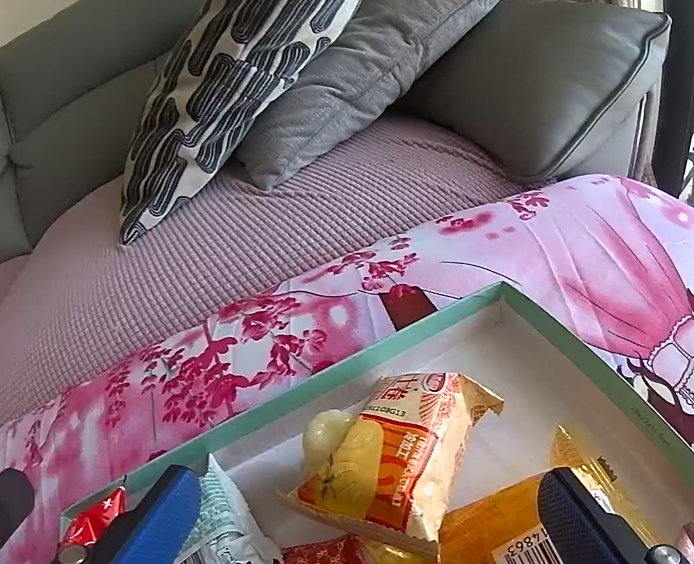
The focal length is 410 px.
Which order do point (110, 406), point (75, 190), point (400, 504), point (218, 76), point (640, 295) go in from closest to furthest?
point (400, 504) < point (640, 295) < point (110, 406) < point (218, 76) < point (75, 190)

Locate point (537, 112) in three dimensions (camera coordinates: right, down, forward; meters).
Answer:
(0.187, -0.180, 0.357)

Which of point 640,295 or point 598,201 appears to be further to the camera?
point 598,201

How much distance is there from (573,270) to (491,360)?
10.2 centimetres

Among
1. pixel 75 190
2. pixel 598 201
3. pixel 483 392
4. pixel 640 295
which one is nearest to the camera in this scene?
pixel 483 392

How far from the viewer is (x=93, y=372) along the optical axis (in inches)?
11.84

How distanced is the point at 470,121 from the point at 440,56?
91 mm

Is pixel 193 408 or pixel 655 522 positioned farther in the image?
pixel 193 408

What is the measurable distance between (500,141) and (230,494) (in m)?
0.400

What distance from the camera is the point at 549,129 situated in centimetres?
35.3

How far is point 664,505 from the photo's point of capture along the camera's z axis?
12.1 cm

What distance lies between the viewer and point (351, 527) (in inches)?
4.76

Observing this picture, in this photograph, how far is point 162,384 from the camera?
0.249 metres

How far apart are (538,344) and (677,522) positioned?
12.2 cm

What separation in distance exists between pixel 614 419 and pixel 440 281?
5.57 inches

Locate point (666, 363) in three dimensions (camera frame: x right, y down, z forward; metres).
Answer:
(0.186, 0.039, 0.181)

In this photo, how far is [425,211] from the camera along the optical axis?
1.205 ft

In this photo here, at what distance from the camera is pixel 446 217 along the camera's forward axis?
1.092 ft

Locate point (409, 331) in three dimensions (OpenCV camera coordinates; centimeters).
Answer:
(3.3, 2.5, 20.9)

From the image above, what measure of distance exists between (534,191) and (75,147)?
826mm

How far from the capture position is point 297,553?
146mm

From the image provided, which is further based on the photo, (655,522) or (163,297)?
(163,297)

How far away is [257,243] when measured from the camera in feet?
1.165
